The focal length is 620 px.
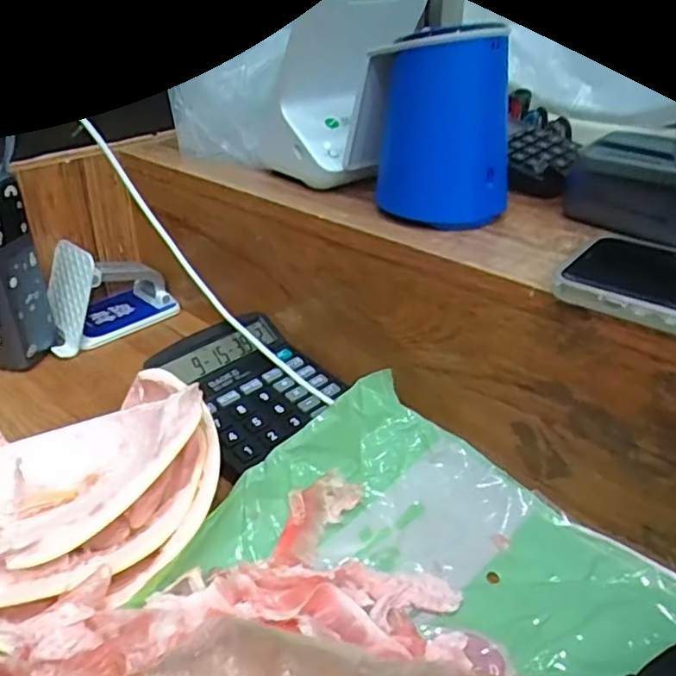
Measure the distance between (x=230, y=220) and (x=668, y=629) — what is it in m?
0.41

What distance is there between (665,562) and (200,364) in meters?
0.34

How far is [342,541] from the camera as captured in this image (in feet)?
1.21

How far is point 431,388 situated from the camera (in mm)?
428

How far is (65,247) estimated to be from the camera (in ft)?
1.88

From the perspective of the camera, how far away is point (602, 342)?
0.32 metres

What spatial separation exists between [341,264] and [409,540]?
0.628ft

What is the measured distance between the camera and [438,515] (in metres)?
0.39

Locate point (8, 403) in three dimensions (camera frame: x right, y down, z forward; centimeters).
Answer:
(-26.6, 5.3, 49.7)

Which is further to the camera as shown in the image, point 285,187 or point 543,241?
point 285,187

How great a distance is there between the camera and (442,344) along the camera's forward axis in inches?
15.92

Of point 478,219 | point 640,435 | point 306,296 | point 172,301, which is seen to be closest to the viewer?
point 640,435

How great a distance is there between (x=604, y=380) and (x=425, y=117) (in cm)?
19.7

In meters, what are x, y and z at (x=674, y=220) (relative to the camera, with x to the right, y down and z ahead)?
(0.206, -0.072, 0.377)

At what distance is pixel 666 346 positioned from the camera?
29.8 cm

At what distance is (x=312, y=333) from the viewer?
0.51 metres

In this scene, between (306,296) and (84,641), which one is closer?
(84,641)

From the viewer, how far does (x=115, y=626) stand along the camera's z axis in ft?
0.95

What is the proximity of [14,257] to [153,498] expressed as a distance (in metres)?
0.27

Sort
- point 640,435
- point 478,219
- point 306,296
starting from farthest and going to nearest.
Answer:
point 306,296, point 478,219, point 640,435

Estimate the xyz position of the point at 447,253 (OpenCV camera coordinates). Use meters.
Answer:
(0.067, -0.052, 0.378)

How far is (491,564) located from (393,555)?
0.06 metres

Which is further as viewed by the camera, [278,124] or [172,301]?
[172,301]
